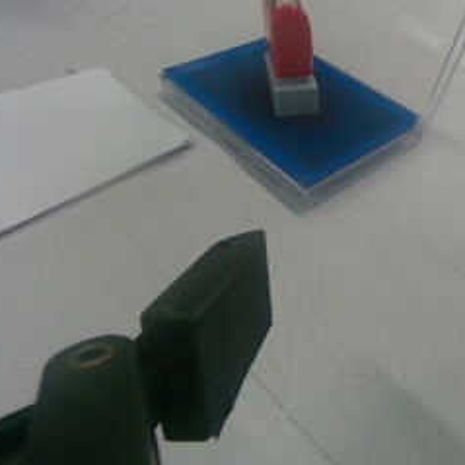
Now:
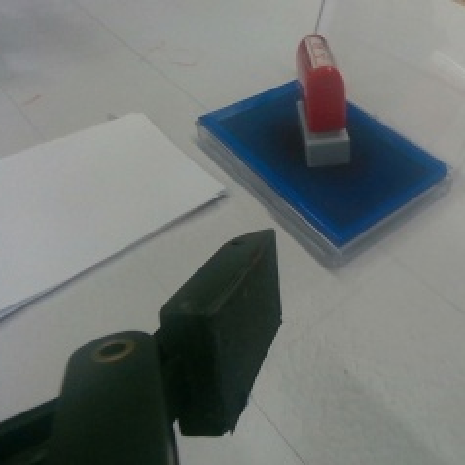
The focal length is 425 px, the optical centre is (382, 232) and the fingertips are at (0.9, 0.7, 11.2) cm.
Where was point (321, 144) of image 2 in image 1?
[289, 91]
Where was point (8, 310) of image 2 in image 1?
out of view
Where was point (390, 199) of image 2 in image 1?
[358, 145]
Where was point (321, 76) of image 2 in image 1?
[286, 16]
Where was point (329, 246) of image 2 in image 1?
[297, 191]
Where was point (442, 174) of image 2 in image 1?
[412, 123]
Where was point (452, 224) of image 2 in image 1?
[422, 172]
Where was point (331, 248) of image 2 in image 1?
[299, 192]
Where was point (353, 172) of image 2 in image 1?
[321, 120]
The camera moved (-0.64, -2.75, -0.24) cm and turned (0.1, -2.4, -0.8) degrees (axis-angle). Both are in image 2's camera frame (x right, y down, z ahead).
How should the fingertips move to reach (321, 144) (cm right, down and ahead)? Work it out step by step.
Same point in image 1: (289, 91)
Lens distortion: small
With the camera's turn undone = (289, 91) rotated by (-0.1, 2.4, 0.8) degrees = (309, 92)
Disparity in y = 92 - 144 = -52 px
Pixels from centre = 92 - 232 = -140 px
Depth = (focal length * move down - pixels from centre * move ahead) / disparity = (425 * (-2.75) - (-140) * (-0.24)) / (-52) = (-1168.75 - 33.6) / (-52) = -1202.35 / (-52) = 23.1 cm
Right of the camera = (x - centre x) * depth / focal length = (321 - 382) * 23.1 / 425 = -3.3 cm
Down from the camera = (y - centre y) * depth / focal length = (144 - 232) * 23.1 / 425 = -4.8 cm
From the fingertips = (right, down, depth) - fingertips = (-3.3, -4.8, 23.1) - (0.9, 0.7, 11.2) = (-4.2, -5.5, 11.9) cm
Between the fingers? no
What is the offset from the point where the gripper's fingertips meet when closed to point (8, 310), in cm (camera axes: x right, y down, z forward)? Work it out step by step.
Same point in image 1: out of view, so can't triangulate
Depth ~ 18.0 cm
Right of the camera ~ -16.0 cm
Down from the camera ~ 3.3 cm
From the fingertips = (right, down, depth) - fingertips = (-16.0, 3.3, 18.0) - (0.9, 0.7, 11.2) = (-16.9, 2.6, 6.8) cm
Between the fingers? no
